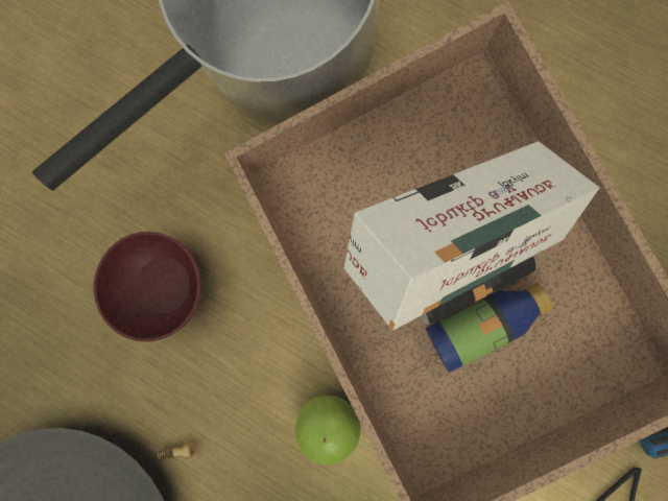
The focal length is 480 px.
[request] Find the depth of the box near x=462, y=230. In mm, please. A rough figure will do.
[reply] I'd estimate 344 millimetres.
[request] Does the bolt near x=177, y=452 lie beyond 310 millimetres of the camera?
[reply] yes
[request] is the camera less than 200 millimetres away from the bowl near x=147, y=286
[reply] no
[request] Range to the bottle near x=487, y=325 (mm)? A rough figure will do.
[reply] 458 millimetres or so.
[request] How far is the box near x=462, y=230 from the bottle near x=487, y=325 (mm)? A rough figure will do.
[reply] Roughly 152 millimetres.
[request] depth check: point x=568, y=449 vs point x=54, y=122, which is farther
[reply] Point x=54, y=122 lies farther out.
[request] Estimate how far from the lens point x=373, y=134 is. In mm, please. A rough figure will do.
[reply] It's roughly 525 millimetres from the lens.
[request] How far into the scene is point x=501, y=115, counting from the camera (mm)? A rough figure will do.
[reply] It's roughly 515 millimetres from the lens.
